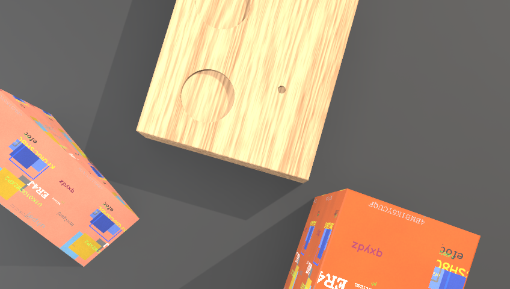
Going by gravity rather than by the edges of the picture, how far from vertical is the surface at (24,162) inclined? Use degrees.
roughly 43°
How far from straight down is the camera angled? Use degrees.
roughly 6°
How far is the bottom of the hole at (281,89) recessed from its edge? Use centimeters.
roughly 0.5 centimeters
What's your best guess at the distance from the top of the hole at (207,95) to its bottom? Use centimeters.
roughly 0.5 centimeters
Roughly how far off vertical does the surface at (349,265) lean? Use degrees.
roughly 90°
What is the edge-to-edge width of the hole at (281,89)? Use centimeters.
roughly 0.6 centimeters
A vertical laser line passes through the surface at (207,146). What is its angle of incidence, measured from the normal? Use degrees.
roughly 0°
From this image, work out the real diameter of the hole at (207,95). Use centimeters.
roughly 3.9 centimeters
